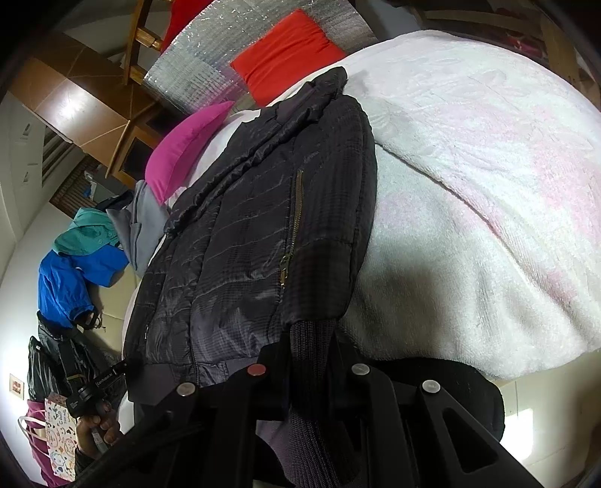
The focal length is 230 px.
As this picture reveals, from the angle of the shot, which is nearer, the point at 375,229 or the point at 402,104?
the point at 375,229

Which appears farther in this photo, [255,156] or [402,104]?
[255,156]

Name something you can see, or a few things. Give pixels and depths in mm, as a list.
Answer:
- ribbed cuff [310, 349]: 95 mm

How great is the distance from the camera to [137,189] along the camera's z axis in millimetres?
776

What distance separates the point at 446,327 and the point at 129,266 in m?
0.977

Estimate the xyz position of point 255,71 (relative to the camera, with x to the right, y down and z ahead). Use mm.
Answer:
(-204, -780, 683)

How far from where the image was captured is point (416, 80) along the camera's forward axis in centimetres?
21.8

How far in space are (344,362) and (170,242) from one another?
0.484m

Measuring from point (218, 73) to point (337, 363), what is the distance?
118.9 cm

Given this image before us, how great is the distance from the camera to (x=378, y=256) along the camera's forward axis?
0.509ft

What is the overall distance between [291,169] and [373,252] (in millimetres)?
140

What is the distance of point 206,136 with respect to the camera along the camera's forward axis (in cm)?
61.8

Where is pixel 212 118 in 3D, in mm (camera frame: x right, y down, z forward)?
(-291, -457, 581)

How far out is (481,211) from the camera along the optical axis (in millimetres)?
120

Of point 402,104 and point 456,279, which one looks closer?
point 456,279

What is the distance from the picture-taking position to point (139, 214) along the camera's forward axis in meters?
0.752

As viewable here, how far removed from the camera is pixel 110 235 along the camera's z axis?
70.1 centimetres

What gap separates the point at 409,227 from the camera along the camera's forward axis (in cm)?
15.1
